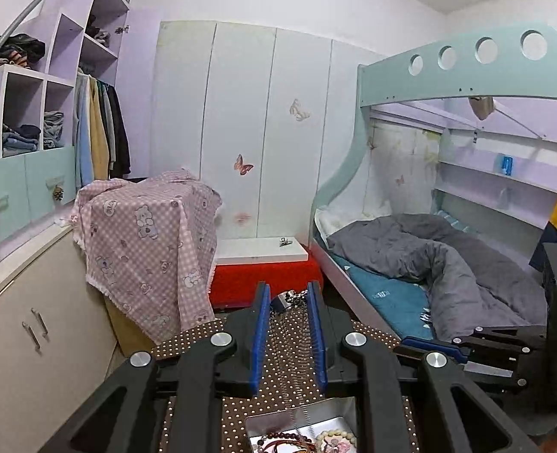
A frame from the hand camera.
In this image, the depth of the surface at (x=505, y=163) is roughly 4.0 ft.
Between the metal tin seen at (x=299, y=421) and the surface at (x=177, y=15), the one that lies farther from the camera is the surface at (x=177, y=15).
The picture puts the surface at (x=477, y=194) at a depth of 5.0 ft.
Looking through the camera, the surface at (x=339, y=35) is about 4.8 ft away.
